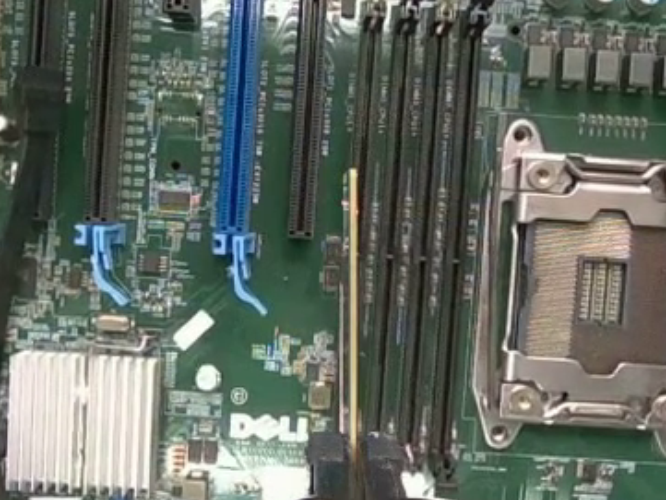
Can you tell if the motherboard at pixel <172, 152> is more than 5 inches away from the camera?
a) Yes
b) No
a)
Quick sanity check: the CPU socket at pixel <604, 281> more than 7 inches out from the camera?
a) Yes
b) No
a)
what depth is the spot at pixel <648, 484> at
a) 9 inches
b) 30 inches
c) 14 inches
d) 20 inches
a)
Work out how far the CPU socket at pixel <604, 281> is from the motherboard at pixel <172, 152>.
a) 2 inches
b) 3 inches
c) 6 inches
c)
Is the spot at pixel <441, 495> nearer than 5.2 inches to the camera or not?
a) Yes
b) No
b)
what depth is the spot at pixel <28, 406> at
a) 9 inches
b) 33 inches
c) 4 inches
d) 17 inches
a)
